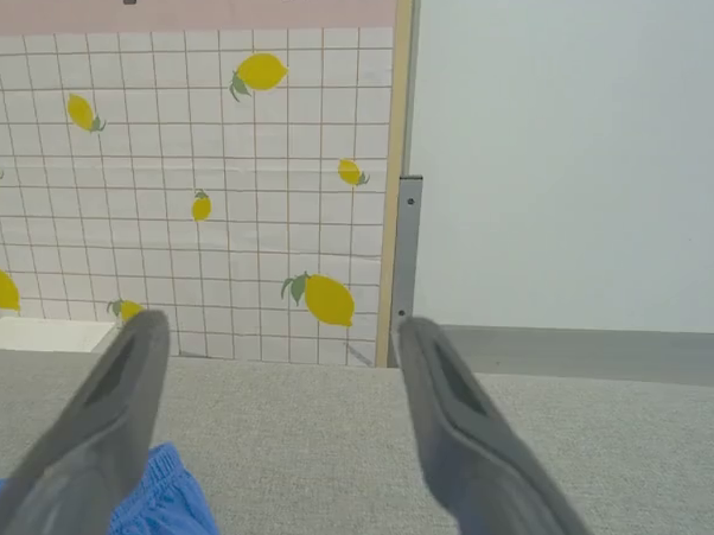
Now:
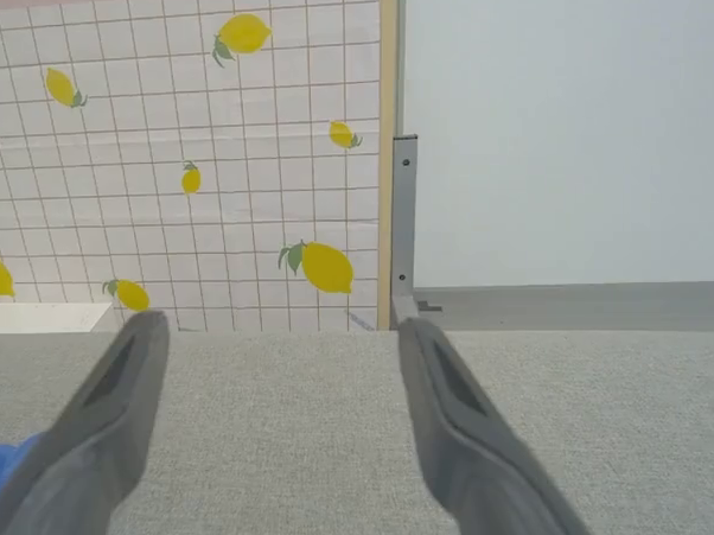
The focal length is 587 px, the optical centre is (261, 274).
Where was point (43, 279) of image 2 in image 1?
[49, 295]
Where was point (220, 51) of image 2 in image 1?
[237, 87]
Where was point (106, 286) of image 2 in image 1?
[111, 306]
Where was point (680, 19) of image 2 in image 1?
[681, 79]
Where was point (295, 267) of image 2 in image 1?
[298, 298]
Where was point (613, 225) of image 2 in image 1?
[611, 274]
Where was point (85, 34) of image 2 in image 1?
[108, 63]
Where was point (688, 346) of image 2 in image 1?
[676, 399]
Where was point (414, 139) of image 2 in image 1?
[419, 180]
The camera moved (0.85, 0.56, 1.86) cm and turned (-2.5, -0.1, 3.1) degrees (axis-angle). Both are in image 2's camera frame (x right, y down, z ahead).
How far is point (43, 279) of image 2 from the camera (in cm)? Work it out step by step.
Same point in image 1: (49, 295)
Lens distortion: small
Without the rotation = (49, 295) rotated by (2.5, 0.1, -3.1) degrees = (51, 281)
Parallax in x = 51 - 43 = 8 px, too small to triangulate
Depth ≈ 101.9 cm
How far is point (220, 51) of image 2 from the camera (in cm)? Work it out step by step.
Same point in image 1: (237, 87)
Lens distortion: small
Without the rotation = (237, 87) rotated by (2.5, 0.1, -3.1) degrees = (227, 60)
Parallax in y = 60 - 51 = 9 px, too small to triangulate
Depth ≈ 82.4 cm
